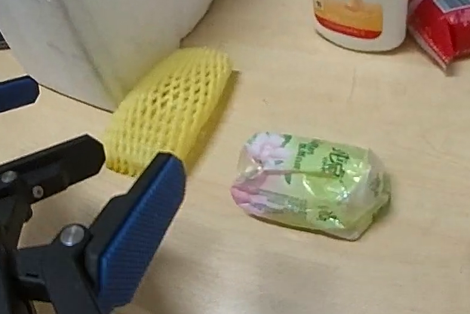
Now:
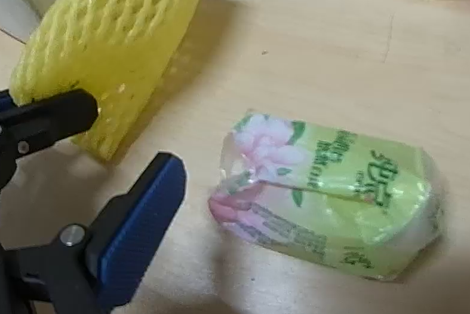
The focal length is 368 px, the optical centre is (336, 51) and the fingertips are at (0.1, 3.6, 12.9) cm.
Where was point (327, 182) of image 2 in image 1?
[305, 165]
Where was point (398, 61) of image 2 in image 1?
[360, 101]
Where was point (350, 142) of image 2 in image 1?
[319, 143]
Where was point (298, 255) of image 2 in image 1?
[290, 217]
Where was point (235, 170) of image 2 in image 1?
[247, 170]
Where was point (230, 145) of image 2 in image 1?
[244, 154]
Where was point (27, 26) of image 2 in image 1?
[83, 84]
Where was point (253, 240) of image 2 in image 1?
[261, 212]
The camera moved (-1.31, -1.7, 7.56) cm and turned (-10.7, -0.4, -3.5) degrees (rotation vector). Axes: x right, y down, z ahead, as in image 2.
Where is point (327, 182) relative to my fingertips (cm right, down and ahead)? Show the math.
Same point in image 1: (305, 165)
Lens distortion: small
Without the rotation = (305, 165) rotated by (10.7, 0.4, 3.5) degrees = (304, 91)
Disparity in y = 91 - 182 = -91 px
Pixels from centre = 91 - 51 = 40 px
Depth = (focal length × move down - pixels from centre × move ahead) / disparity = (368 × (-1.7) - 40 × 7.56) / (-91) = (-625.6 - 302.4) / (-91) = -928 / (-91) = 10.2 cm
Right of the camera ≈ -0.3 cm
Down from the camera ≈ 3.8 cm
From the fingertips = (right, down, depth) - fingertips = (-0.3, 3.8, 10.2) - (0.1, 3.6, 12.9) = (-0.4, 0.2, -2.7) cm
Would closing now pinch that exact spot? maybe
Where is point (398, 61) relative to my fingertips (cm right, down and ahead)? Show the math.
Same point in image 1: (360, 101)
Lens distortion: small
Without the rotation = (360, 101) rotated by (10.7, 0.4, 3.5) degrees = (361, 33)
Disparity in x = 361 - 398 = -37 px
Pixels from centre = 361 - 336 = 25 px
Depth = (focal length × move right - pixels from centre × move ahead) / disparity = (368 × (-1.31) - 25 × 7.56) / (-37) = (-482.08 - 189) / (-37) = -671.08 / (-37) = 18.1 cm
Right of the camera = (x - centre x) × depth / focal length = (398 - 336) × 18.1 / 368 = 3.0 cm
Down from the camera = (y - centre y) × depth / focal length = (61 - 51) × 18.1 / 368 = 0.5 cm
From the fingertips = (right, down, depth) - fingertips = (3.0, 0.5, 18.1) - (0.1, 3.6, 12.9) = (2.9, -3.1, 5.2) cm
Would closing now pinch that exact spot? no
